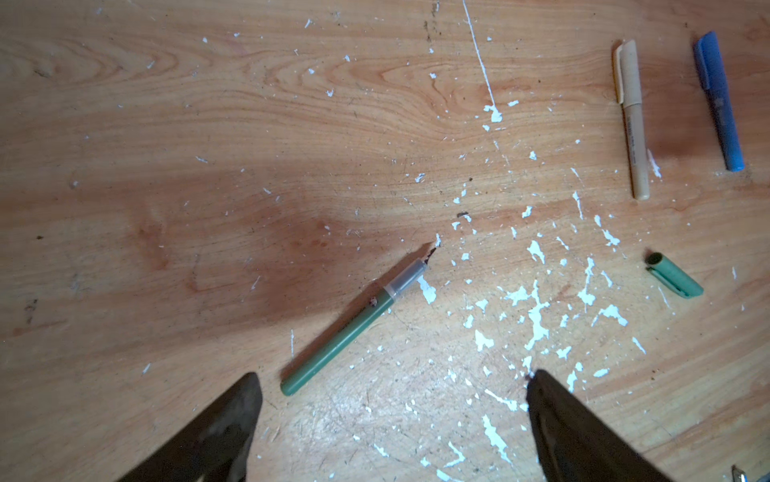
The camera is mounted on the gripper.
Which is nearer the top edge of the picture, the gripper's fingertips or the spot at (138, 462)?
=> The gripper's fingertips are closer to the top edge than the spot at (138, 462).
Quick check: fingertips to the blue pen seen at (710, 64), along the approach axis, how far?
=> 25.6 cm in the pointing direction.
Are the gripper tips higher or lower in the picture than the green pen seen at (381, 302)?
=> The gripper tips are lower in the picture.
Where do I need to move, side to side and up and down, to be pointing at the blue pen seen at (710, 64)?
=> 33.4 cm right and 10.7 cm up.
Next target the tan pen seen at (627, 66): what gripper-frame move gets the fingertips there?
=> 22.0 cm right, 10.3 cm up and 22.1 cm forward to reach the tan pen seen at (627, 66).
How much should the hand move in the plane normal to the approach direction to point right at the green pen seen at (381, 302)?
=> Aligning the claw with the green pen seen at (381, 302) in the gripper frame takes 0.5 cm left and 2.7 cm down.
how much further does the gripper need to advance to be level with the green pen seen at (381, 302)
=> Still 7.4 cm.
